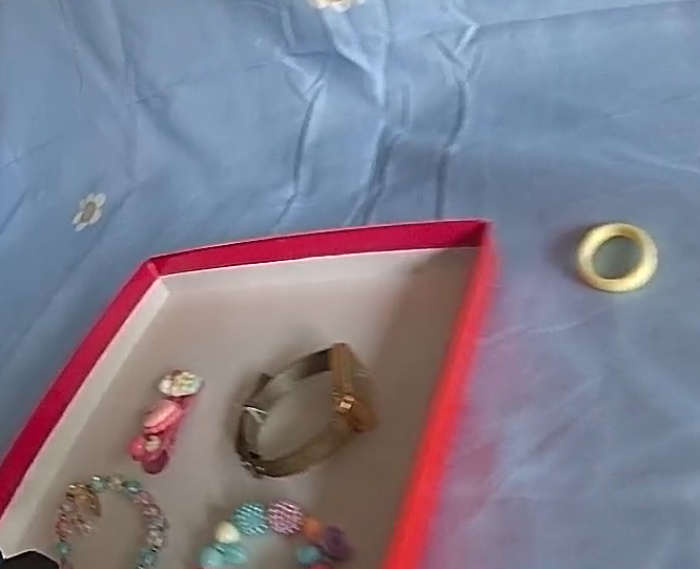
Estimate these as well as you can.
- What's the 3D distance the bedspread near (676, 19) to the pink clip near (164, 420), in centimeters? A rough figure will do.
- roughly 42 cm
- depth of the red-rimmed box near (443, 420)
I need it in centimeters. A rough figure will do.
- I'd estimate 22 cm.
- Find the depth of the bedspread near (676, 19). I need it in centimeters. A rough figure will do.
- Close to 39 cm.
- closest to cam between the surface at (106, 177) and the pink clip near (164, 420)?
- I'd say the pink clip near (164, 420).
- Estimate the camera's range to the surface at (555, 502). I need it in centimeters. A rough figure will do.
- It's 19 cm away.
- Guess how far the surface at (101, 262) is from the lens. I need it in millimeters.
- It's about 528 mm away.
